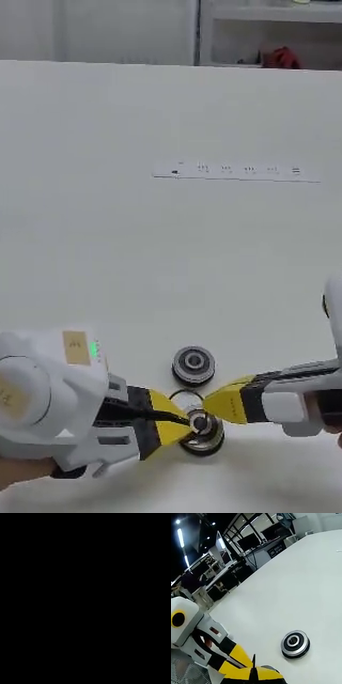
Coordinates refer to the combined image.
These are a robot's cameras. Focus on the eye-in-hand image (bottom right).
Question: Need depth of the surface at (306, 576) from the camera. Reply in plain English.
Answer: 30.2 cm, roughly.

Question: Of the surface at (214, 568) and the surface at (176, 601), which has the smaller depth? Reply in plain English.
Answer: Should be the surface at (176, 601).

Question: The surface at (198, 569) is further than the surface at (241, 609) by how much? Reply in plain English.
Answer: The surface at (198, 569) is farther by 299.2 cm.

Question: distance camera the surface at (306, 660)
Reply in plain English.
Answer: Somewhere near 12.5 cm.

